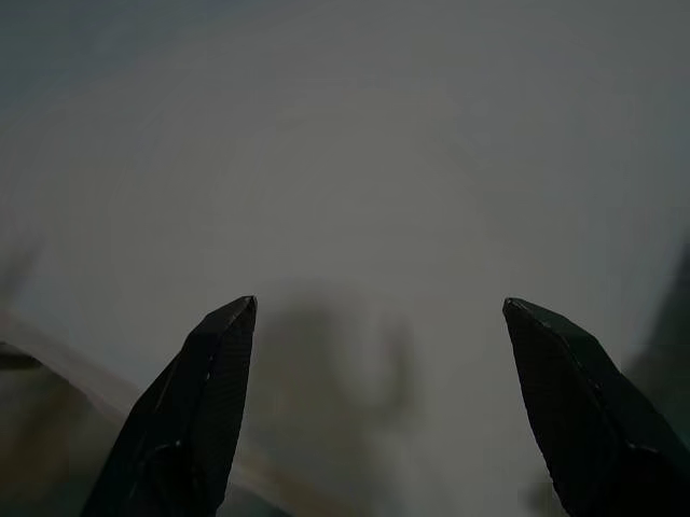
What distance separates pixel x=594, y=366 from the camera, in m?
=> Looks like 0.078 meters.
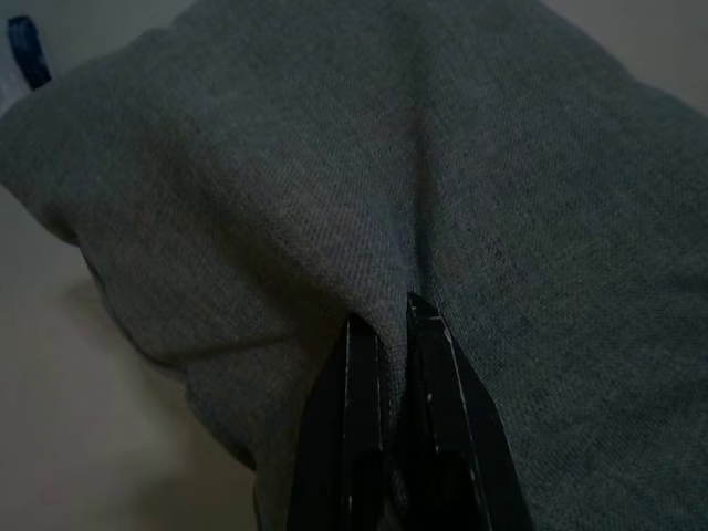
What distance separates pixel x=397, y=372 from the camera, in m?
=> Looks like 0.082 meters.
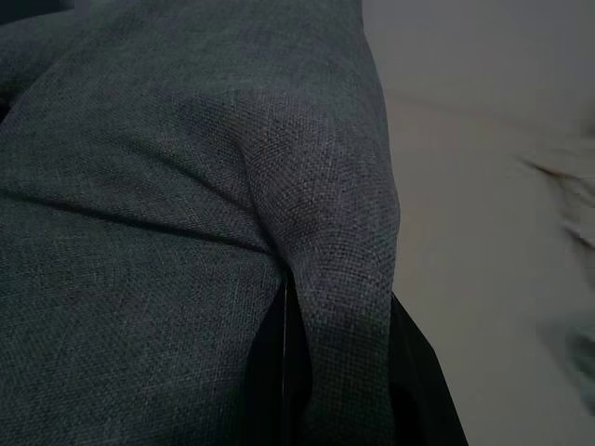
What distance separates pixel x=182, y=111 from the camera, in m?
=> Looks like 0.110 meters.
